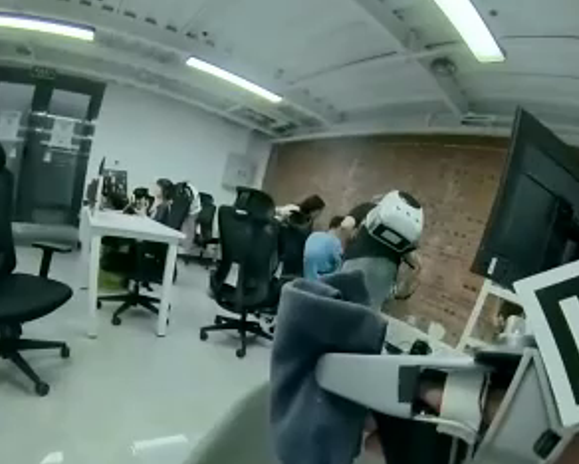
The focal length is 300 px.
the surface at (x=482, y=112) camera distance (m):
3.07
measured depth of the surface at (x=137, y=96) (m):
4.37
viewer distance to the surface at (x=373, y=342) (m):
0.18
the surface at (x=246, y=181) depth (from camera) (m):
5.51
